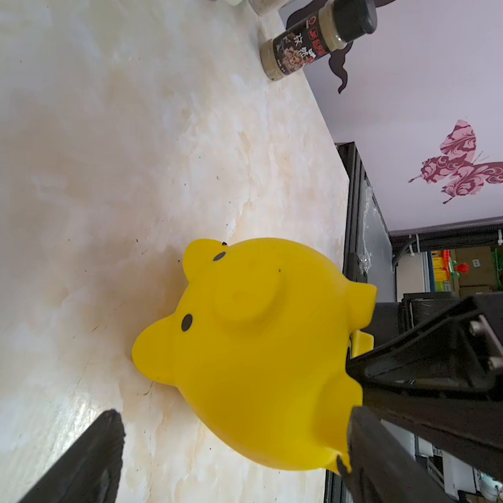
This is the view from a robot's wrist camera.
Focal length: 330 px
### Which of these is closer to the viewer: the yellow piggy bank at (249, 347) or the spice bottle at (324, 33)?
Should be the yellow piggy bank.

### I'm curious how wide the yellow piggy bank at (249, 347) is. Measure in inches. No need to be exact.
Somewhere near 4 inches.

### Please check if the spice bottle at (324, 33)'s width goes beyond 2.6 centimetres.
Yes.

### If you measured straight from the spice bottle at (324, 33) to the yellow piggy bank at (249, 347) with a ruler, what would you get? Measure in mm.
Around 290 millimetres.

